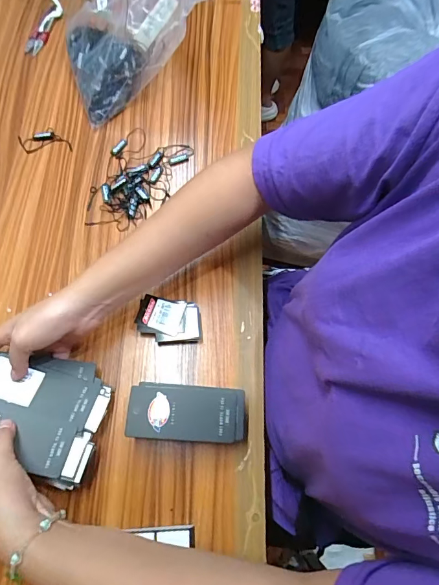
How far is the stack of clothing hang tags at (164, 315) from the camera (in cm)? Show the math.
Edges: (135, 320), (201, 320)
True size ≈ 7.7 cm
Apparent size = 201 - 135 = 66 px
Focal length ≈ 370 px
Depth = focal length · true size / apparent size = 370 · 7.7 / 66 = 43.2 cm
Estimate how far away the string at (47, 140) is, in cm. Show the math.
Edges: (19, 144), (69, 141)
True size ≈ 7.0 cm
Apparent size = √((69 - 19)² + (144 - 141)²) = 50 px
Depth = focal length · true size / apparent size = 370 · 7.0 / 50 = 51.8 cm
